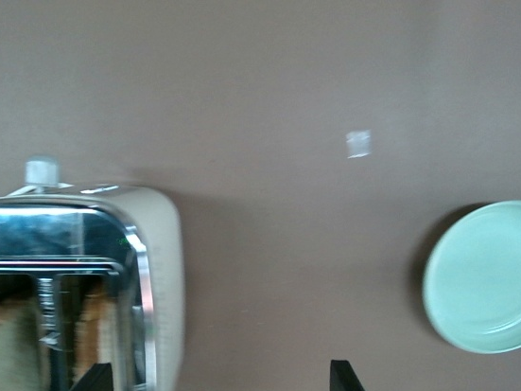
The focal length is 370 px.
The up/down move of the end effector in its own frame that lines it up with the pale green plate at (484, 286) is 3.6 cm down.
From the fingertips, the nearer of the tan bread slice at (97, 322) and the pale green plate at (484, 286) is the tan bread slice.
